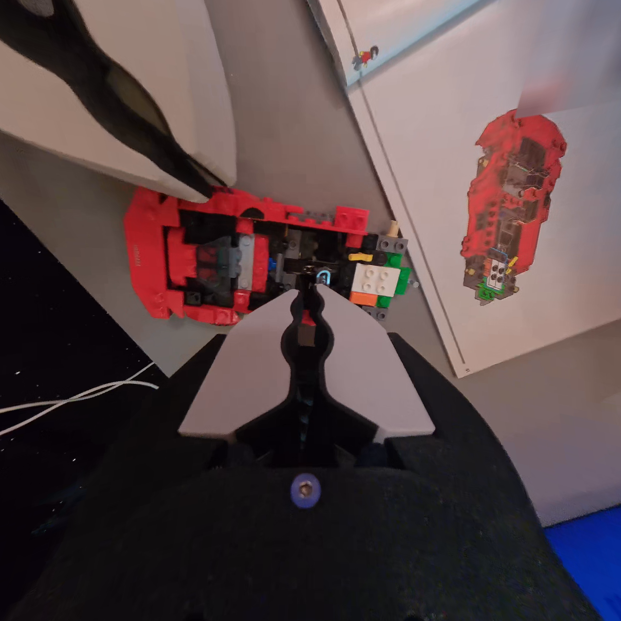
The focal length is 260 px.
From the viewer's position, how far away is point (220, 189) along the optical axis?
12.5 cm

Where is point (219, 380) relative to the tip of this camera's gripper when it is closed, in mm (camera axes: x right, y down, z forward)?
(-26, 30, -67)

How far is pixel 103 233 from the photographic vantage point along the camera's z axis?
154 mm

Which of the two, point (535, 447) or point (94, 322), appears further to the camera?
point (535, 447)

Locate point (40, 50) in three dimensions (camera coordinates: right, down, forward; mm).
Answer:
(-59, -57, 57)

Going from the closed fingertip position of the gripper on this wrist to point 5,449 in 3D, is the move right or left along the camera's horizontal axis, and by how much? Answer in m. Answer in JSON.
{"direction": "left", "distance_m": 0.213}

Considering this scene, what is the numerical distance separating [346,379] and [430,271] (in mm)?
108

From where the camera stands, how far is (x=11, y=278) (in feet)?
0.533

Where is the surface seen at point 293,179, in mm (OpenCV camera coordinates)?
(-9, -70, 140)

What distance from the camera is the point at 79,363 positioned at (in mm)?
184

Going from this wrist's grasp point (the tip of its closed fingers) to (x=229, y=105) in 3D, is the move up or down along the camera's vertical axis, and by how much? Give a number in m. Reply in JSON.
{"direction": "up", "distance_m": 0.048}

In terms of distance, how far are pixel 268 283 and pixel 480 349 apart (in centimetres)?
14.6

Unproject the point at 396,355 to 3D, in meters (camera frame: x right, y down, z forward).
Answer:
(0.028, 0.015, 0.086)

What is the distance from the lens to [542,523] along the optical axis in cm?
24.3

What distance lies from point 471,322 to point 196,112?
0.176 metres

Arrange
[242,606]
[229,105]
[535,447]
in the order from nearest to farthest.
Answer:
[242,606]
[229,105]
[535,447]

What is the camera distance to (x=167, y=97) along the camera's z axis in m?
0.063

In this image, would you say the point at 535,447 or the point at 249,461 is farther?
the point at 535,447

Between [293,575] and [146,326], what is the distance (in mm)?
176

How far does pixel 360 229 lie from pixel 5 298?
8.76 inches

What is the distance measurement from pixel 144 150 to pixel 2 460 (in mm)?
254

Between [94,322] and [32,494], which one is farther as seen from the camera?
[32,494]

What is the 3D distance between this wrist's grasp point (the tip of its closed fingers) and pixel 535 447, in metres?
0.225

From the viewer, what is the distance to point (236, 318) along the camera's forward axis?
0.477ft

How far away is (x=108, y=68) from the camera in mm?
75

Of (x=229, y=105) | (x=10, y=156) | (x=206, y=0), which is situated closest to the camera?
(x=229, y=105)

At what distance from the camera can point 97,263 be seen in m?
0.161
